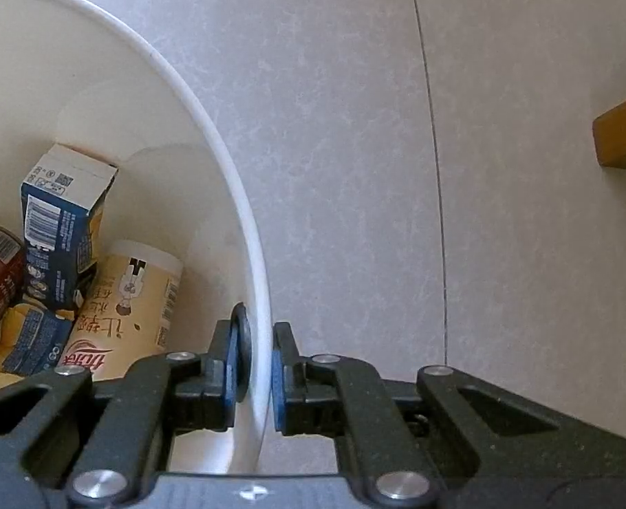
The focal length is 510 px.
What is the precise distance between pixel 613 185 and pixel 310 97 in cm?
36.6

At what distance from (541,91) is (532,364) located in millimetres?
293

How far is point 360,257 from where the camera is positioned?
42.7 cm

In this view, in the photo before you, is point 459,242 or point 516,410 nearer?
point 516,410

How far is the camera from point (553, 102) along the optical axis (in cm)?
50.7

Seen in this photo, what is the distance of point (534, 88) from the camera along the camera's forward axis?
0.503 metres

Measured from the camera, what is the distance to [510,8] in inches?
20.24

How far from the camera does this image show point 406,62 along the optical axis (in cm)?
46.8

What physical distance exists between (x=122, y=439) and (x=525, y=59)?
57.0 centimetres

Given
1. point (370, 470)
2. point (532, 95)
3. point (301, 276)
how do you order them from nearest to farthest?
point (370, 470), point (301, 276), point (532, 95)

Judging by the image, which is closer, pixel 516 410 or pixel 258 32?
pixel 516 410

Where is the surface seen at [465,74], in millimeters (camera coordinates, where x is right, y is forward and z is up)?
(159, 482, 182)

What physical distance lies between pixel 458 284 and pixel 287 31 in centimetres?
28.1

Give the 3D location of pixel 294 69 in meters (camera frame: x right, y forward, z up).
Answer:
(-0.015, 0.439, 0.167)

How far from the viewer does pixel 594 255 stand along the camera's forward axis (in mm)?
491

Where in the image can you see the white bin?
(161,56)

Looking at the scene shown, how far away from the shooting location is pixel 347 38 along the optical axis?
45.7 centimetres

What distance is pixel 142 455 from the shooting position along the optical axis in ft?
0.214
